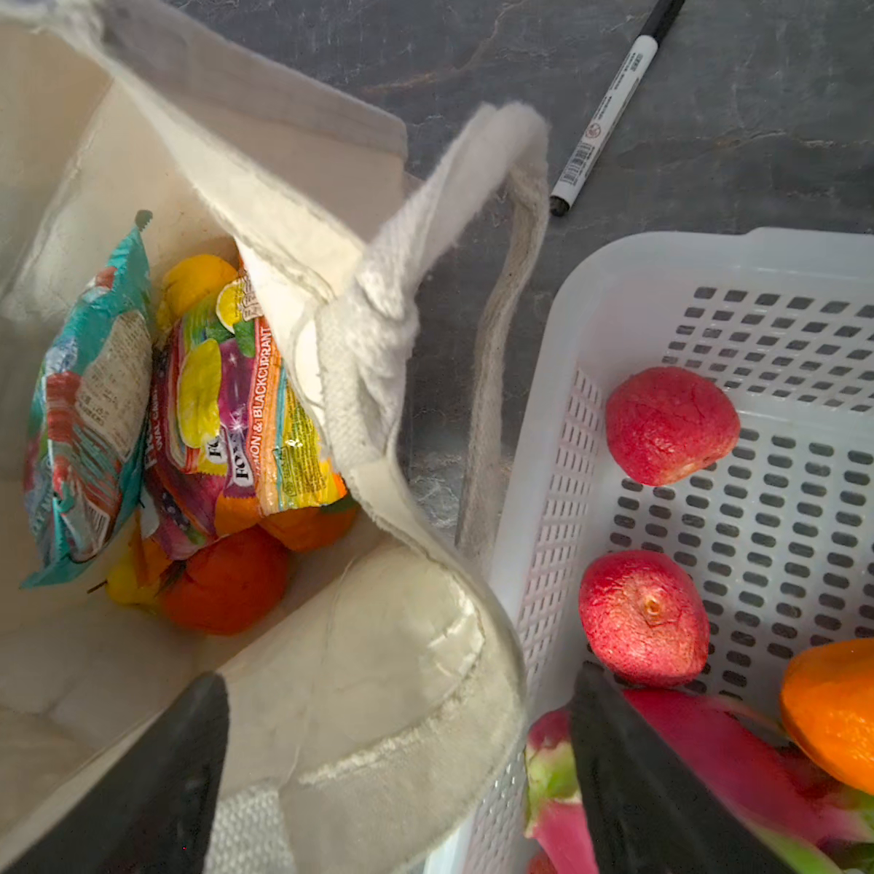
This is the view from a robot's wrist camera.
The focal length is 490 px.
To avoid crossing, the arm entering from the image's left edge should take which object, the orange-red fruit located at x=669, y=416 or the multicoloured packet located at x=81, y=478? the multicoloured packet
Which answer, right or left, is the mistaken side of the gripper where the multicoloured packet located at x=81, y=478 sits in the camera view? right
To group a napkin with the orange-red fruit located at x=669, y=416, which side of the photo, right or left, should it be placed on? right
